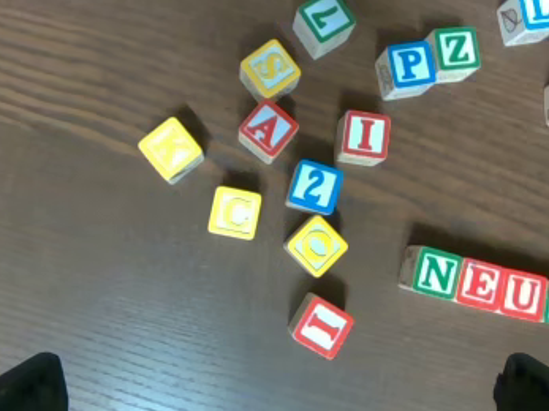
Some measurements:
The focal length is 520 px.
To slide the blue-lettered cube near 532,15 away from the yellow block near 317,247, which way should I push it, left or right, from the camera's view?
right
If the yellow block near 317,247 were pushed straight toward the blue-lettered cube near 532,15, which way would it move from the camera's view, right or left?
right
